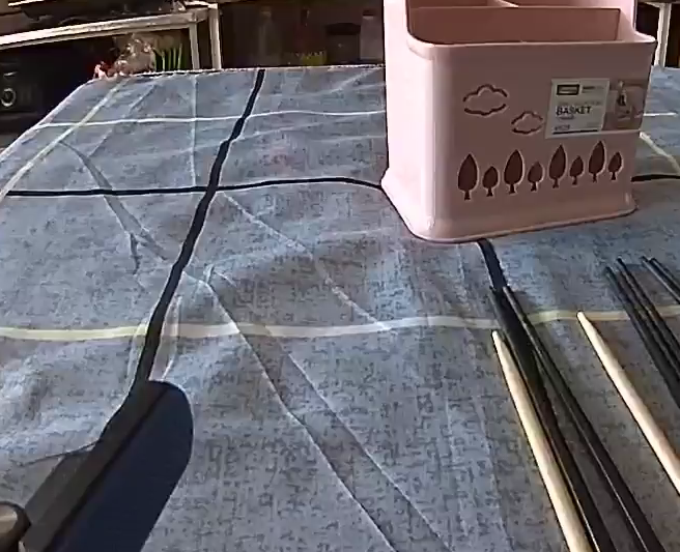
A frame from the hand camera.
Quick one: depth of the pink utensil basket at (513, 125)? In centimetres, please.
31.9 centimetres.
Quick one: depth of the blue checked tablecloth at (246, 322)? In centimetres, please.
28.2 centimetres.
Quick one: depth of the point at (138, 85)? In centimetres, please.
63.5 centimetres.
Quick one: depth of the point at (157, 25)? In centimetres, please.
118.5 centimetres.
